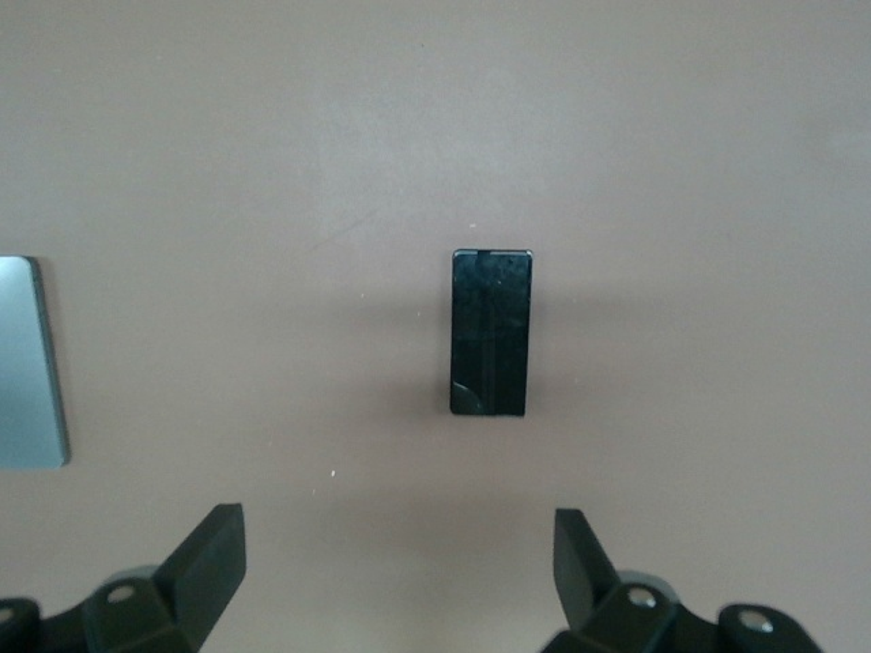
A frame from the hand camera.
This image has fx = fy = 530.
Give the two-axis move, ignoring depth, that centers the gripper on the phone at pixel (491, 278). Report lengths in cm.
right by 6.1 cm / up by 6.8 cm
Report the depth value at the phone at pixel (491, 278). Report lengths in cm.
approximately 47.3 cm
